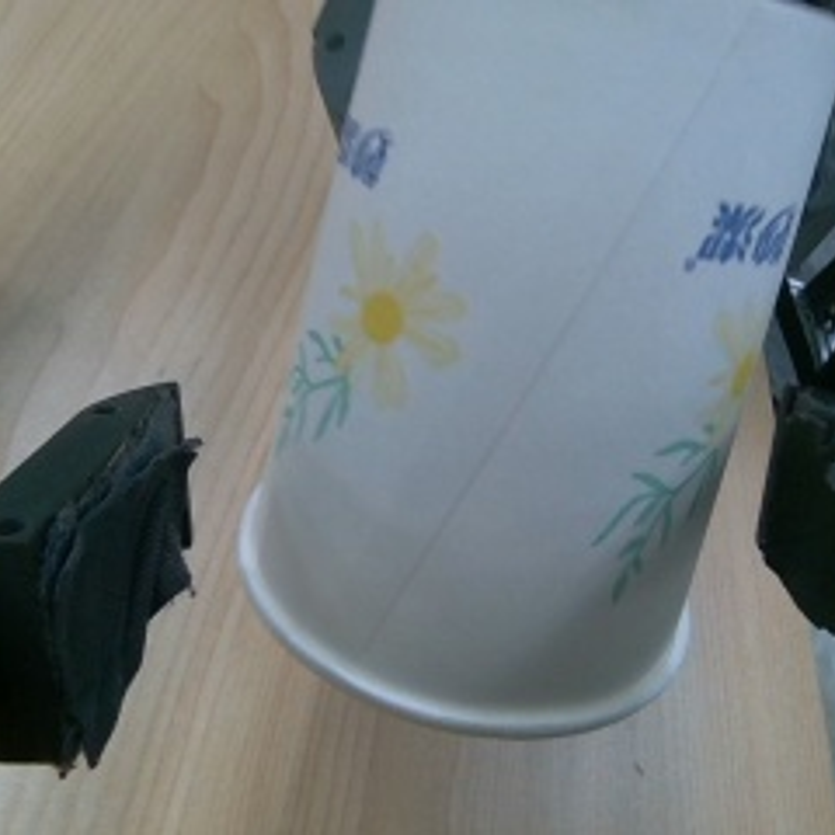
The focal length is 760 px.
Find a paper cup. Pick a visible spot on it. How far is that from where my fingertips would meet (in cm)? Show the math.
Where the fingertips would meet: at (467, 431), depth ≈ 11.2 cm
Paper cup: at (582, 144), depth ≈ 7.5 cm
Ahead = object depth - fingertip depth = 7.5 - 11.2 = -3.7 cm
Right of the fingertips ≈ 0.8 cm
Down from the fingertips ≈ -2.9 cm
Total distance = √(ahead² + right² + down²) = √((-3.7)² + 0.8² + (-2.9)²) = 4.8 cm
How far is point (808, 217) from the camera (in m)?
0.093
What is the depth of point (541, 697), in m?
0.100
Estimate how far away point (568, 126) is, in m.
0.075
